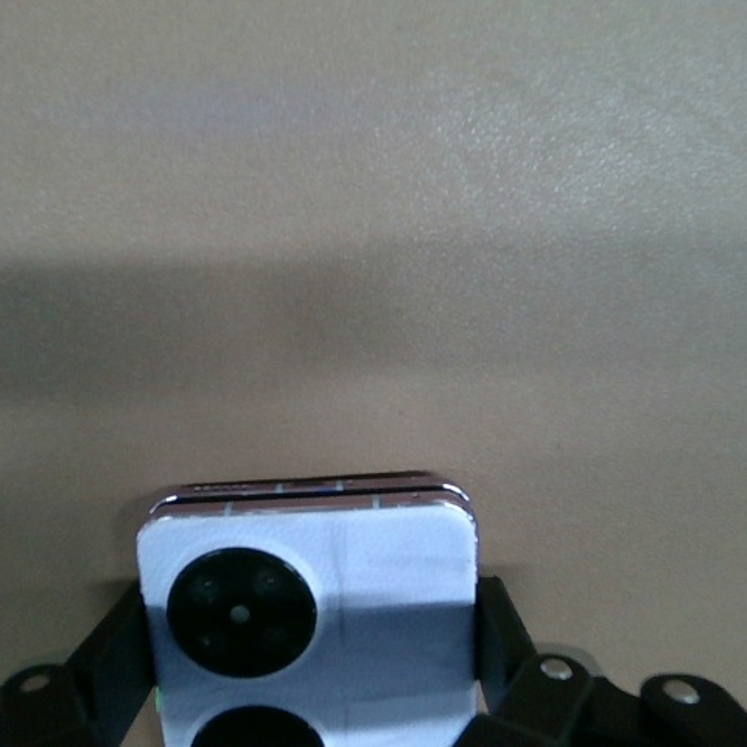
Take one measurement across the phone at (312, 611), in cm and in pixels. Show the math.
Actual size: about 7.1 cm
Endpoints: (147, 618), (474, 606)
Apparent size = sqrt((474 - 147)^2 + (618 - 606)^2) = 327 px
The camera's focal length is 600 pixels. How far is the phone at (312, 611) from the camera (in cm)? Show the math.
Distance from the camera = focal length * actual size / apparent size = 600 * 7.1 / 327 = 13.0 cm
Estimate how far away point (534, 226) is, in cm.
12.8
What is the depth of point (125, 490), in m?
0.135
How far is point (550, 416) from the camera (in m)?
0.138
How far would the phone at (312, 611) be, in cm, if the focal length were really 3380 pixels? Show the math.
Distance from the camera = focal length * actual size / apparent size = 3380 * 7.1 / 327 = 73.4 cm
